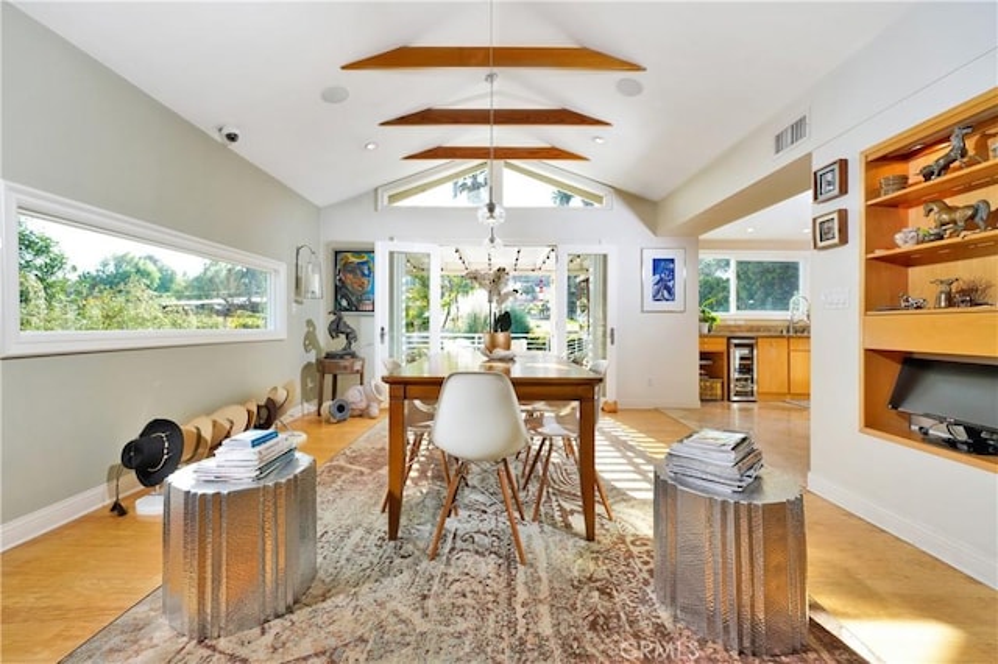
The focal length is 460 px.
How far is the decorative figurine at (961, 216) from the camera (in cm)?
205.3
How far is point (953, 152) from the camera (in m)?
2.035
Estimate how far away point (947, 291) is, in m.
2.197
